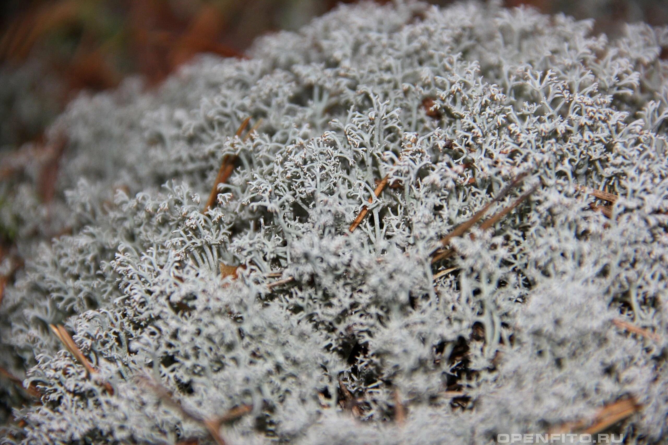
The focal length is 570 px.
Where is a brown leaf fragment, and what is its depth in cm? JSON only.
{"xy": [601, 418], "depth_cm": 12.8}
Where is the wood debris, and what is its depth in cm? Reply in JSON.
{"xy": [479, 216], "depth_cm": 14.5}
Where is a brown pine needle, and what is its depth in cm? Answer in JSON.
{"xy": [226, 168], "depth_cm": 17.7}
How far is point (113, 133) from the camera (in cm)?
23.6
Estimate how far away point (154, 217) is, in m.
0.168
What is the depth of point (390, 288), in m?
0.135
